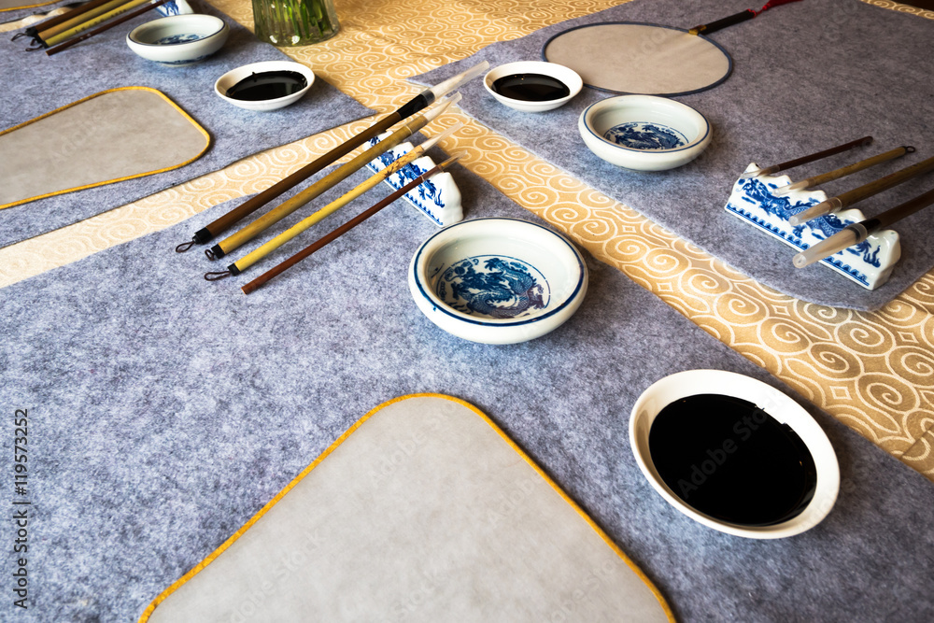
depth reading for the blue and white porcelain brush rest at pixel column 813, row 232: 0.418 m
the blue and white porcelain bowl at pixel column 498, row 280-the shallow white bowl at pixel column 768, row 405 closer to camera: The shallow white bowl
the calligraphy brush at pixel column 332, row 156 farther than the large white ink bowl at pixel column 732, row 450 by: 0.158 m
distant one of point column 856, row 296, point column 164, row 435: Point column 856, row 296
point column 672, row 278 z-depth: 0.421 m
point column 760, row 199 depth from viewpoint: 0.437 m
